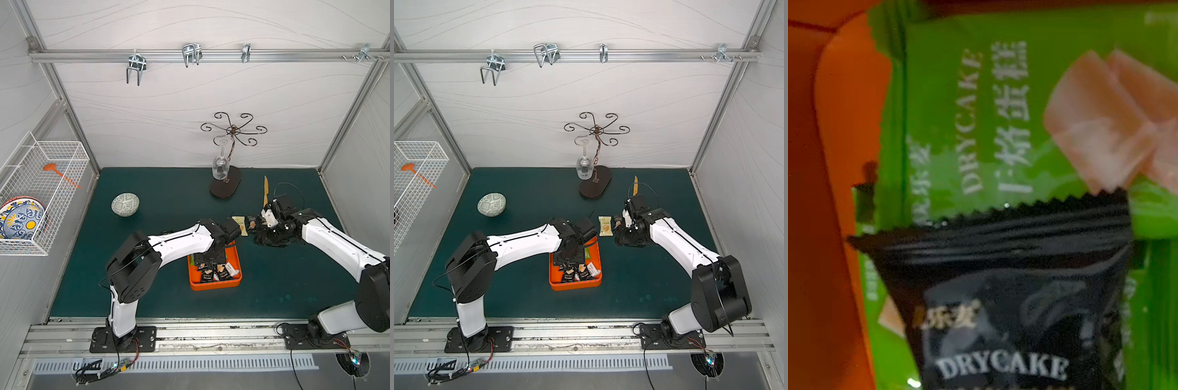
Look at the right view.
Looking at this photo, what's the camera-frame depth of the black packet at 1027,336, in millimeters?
90 millimeters
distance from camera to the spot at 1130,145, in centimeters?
8.3 centimeters
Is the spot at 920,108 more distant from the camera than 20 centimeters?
no
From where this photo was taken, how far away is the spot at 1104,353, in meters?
0.085 meters
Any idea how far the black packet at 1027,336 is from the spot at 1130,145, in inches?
1.6 inches
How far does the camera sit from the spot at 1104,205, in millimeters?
83 millimeters
